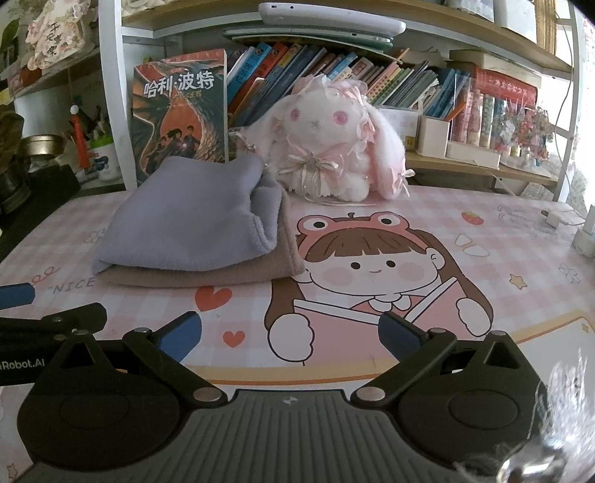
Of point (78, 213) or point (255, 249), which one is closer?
point (255, 249)

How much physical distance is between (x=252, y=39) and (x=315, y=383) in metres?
0.493

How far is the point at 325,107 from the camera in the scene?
317 millimetres

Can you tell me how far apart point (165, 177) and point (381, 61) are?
16.64 inches

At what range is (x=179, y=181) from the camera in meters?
0.322

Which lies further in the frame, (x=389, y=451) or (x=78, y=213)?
(x=78, y=213)

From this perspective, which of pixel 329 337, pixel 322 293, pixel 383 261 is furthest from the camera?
pixel 383 261

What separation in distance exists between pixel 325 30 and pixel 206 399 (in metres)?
0.468

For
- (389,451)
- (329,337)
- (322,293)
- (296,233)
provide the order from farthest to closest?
(296,233), (322,293), (329,337), (389,451)

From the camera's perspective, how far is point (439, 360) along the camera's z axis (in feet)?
0.219

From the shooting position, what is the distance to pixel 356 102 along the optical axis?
1.030 ft

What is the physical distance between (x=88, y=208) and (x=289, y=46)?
0.465m

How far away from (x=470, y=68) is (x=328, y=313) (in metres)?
0.572

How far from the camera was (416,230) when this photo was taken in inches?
12.34

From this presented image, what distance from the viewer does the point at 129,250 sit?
0.213 metres

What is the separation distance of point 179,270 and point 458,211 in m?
0.376

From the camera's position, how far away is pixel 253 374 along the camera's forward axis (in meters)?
0.172

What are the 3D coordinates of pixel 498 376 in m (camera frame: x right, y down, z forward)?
(0.054, 0.033, 0.051)

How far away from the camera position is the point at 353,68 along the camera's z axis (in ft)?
1.349

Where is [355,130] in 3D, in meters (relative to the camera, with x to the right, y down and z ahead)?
(0.083, -0.148, 0.322)

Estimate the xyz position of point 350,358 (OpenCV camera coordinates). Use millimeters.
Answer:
(43, 77, 180)

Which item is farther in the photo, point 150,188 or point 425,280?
point 150,188

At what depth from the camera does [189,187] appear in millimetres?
310
